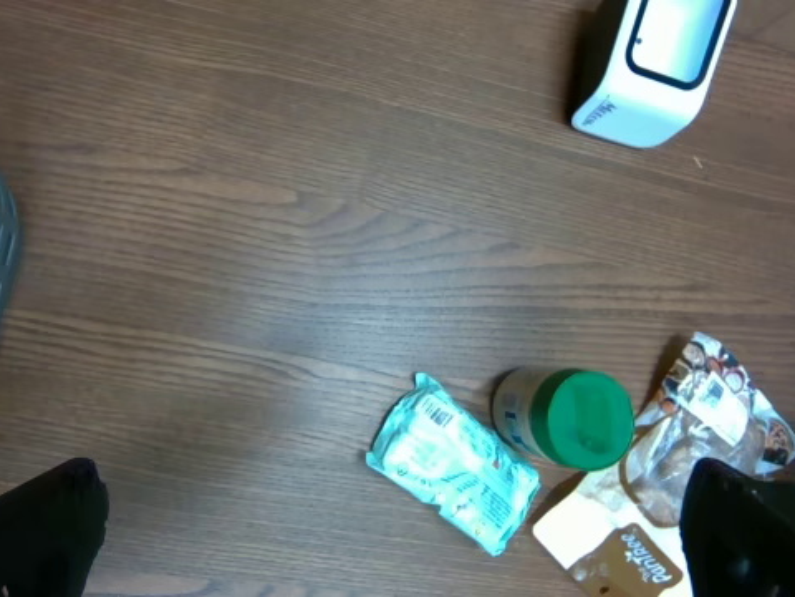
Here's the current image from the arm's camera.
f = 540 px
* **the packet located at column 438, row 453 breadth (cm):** 6.8
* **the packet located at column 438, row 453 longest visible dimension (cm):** 12.1
